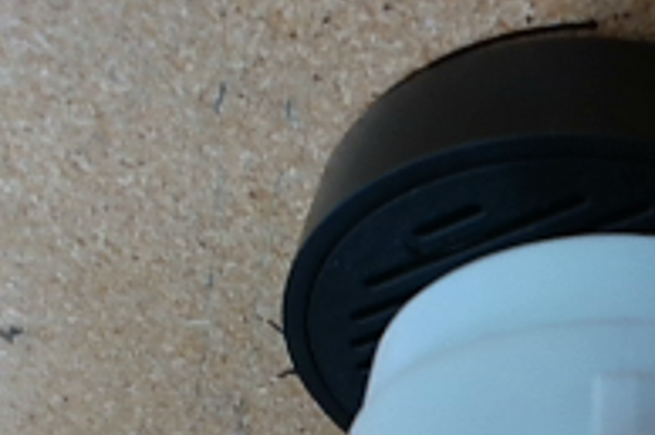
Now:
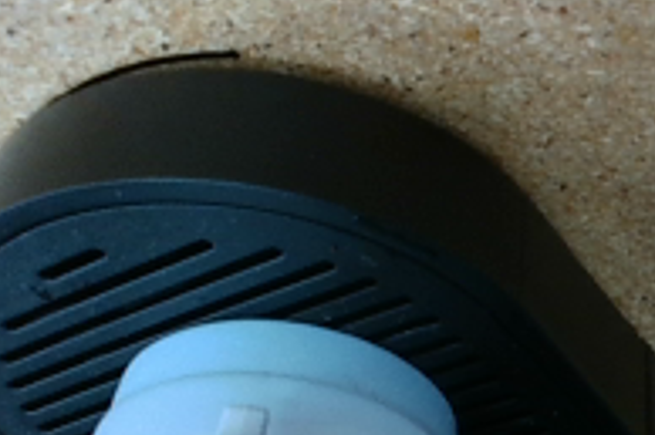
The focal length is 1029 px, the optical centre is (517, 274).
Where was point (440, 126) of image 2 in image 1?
out of view
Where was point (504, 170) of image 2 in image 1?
out of view
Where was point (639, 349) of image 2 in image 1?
out of view
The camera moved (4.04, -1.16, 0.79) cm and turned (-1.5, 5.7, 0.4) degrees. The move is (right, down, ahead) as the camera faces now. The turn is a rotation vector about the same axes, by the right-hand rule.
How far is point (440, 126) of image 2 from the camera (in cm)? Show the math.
Match in image 1: out of view, so can't triangulate
Depth: about 17.6 cm
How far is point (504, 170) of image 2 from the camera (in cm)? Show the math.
Match in image 1: out of view, so can't triangulate
Depth: about 18.3 cm
